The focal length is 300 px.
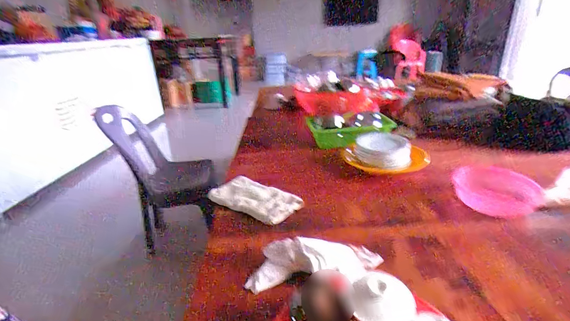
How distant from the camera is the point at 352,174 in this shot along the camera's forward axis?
90.6 centimetres

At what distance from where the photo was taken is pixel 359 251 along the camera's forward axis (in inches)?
20.94

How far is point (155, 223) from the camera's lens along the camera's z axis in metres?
1.313

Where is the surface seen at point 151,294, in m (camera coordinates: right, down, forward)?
(-0.646, 0.646, 1.427)

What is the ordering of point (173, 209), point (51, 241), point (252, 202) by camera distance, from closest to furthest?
point (252, 202)
point (173, 209)
point (51, 241)

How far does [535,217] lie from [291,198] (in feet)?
1.689

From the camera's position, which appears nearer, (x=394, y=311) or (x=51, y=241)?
(x=394, y=311)

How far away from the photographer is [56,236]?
5.092 feet

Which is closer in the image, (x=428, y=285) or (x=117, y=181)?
(x=428, y=285)

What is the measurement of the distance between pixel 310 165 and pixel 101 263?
4.277 ft

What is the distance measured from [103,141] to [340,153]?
2.053 meters

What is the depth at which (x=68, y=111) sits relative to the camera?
212.2cm

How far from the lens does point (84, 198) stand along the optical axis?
1681 millimetres

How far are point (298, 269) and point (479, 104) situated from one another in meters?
0.985

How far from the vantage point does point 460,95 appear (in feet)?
3.683

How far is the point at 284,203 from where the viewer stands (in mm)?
729

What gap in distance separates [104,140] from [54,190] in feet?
2.241

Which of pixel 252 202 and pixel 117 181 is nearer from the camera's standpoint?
pixel 252 202

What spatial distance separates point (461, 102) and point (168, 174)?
4.075 ft

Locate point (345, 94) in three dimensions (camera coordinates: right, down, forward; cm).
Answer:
(25.3, -27.7, 124.7)

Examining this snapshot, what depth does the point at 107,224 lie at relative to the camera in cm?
166.9

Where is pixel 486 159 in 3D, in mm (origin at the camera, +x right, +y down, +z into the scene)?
(652, -2, 957)

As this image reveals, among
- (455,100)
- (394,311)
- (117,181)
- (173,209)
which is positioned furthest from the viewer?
(117,181)
